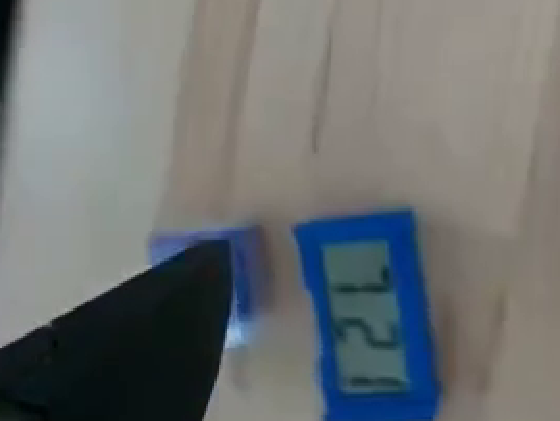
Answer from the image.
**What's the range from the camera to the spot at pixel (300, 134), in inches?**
around 8.4 in

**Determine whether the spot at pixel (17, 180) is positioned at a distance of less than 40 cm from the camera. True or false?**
true

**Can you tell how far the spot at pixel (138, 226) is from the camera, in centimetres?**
around 23.8 cm

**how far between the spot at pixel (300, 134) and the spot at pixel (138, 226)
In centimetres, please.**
around 6.6 cm

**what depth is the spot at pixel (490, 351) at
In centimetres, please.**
around 19.8 cm

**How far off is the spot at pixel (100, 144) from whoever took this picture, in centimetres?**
around 24.0 cm

